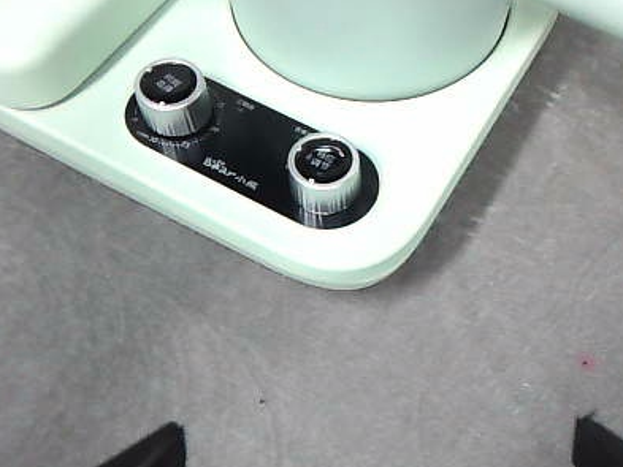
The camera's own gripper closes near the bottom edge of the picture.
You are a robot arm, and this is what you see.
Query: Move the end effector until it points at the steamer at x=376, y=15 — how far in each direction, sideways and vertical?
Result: 1 millimetre to the left, then 64 millimetres up
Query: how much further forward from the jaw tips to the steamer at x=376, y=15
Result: approximately 231 millimetres
